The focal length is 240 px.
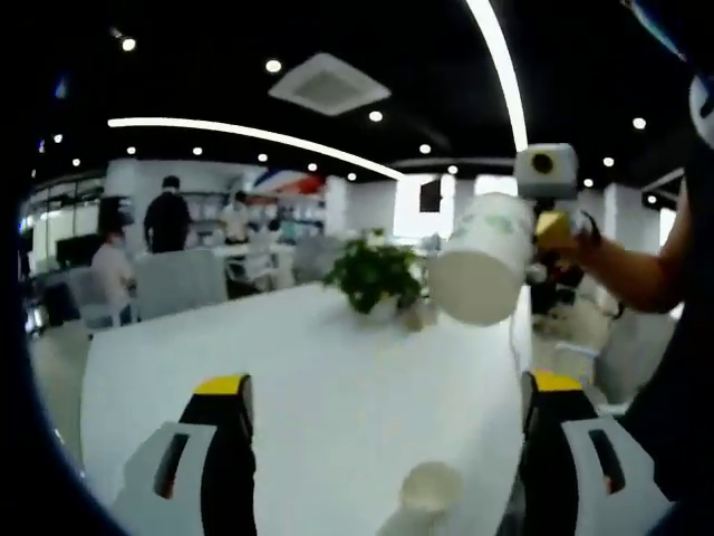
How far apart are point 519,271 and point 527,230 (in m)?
0.042

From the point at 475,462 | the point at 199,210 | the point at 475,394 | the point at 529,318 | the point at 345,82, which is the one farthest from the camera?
the point at 199,210

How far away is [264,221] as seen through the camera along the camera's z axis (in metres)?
4.904

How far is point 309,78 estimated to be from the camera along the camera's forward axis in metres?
1.552

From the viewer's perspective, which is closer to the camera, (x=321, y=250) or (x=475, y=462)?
(x=475, y=462)

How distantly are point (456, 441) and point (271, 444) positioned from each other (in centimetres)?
33.3

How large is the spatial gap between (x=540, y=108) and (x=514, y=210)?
3512 mm

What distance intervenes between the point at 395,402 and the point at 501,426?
0.236m

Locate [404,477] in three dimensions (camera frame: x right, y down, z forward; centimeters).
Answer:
(3.7, 31.6, 27.1)

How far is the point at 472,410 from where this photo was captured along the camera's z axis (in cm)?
42.6

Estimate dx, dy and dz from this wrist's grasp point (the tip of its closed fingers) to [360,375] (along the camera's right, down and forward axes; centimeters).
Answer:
(-4.6, 19.9, 42.9)

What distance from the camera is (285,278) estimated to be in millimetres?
2859

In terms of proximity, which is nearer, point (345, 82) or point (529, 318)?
point (529, 318)

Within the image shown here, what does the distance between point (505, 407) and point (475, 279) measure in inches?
19.02

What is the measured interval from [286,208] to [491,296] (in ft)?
14.132

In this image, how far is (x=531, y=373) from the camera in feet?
0.303

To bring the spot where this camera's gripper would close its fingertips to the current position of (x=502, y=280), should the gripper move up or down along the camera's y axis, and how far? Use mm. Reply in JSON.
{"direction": "up", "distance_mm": 48}

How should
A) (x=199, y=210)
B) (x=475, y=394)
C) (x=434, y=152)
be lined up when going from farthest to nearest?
(x=434, y=152) → (x=199, y=210) → (x=475, y=394)

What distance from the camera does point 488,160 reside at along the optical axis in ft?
13.095

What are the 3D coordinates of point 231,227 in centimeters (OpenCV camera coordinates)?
(-270.1, -86.6, 363.6)

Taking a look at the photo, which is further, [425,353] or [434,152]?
[434,152]

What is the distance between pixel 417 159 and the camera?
481.9 cm

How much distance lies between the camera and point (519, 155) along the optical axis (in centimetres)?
21.2

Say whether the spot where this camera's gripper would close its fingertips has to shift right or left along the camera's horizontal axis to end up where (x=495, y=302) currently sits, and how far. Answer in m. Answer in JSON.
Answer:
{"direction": "right", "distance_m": 0.064}

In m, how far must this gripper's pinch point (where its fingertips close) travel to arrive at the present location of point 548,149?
0.273

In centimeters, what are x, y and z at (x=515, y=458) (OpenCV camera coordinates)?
(24.0, 32.5, 27.5)

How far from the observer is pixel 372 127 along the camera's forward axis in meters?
3.628
